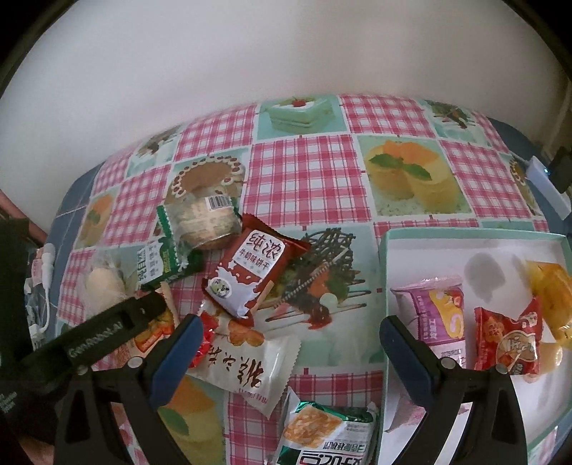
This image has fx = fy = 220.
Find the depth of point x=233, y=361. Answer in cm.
Somewhere near 13.9 cm.
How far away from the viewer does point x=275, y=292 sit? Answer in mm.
Estimated at 176 mm.
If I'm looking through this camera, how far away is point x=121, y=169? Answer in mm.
300 mm or so.
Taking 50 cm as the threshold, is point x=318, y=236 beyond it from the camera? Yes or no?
no
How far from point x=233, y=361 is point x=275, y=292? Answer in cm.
It's about 6.4 cm.
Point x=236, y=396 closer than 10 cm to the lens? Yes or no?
no
